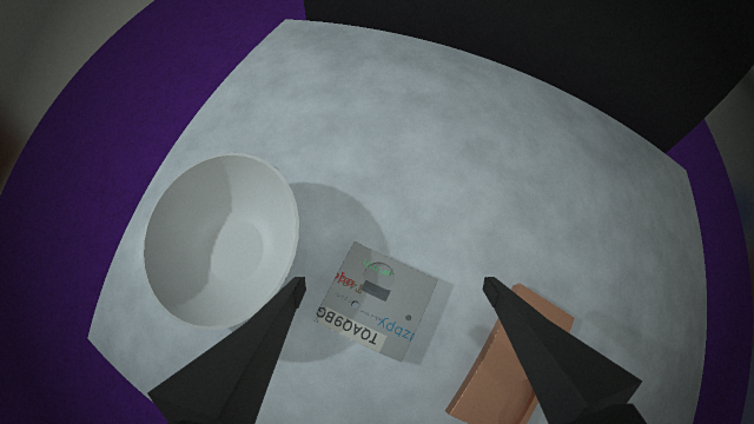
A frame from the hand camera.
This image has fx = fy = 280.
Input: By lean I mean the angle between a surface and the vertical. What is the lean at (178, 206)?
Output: 29 degrees
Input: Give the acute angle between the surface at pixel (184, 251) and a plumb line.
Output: 46 degrees
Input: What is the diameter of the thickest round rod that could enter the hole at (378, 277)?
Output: 2.7 centimeters
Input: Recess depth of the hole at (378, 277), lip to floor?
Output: 0.5 centimeters
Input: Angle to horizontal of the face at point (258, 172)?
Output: 68 degrees
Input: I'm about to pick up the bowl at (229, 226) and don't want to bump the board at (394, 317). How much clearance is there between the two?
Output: 3.9 centimeters
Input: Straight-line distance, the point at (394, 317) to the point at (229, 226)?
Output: 18.6 centimeters
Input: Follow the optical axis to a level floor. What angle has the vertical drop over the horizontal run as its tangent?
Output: 66 degrees
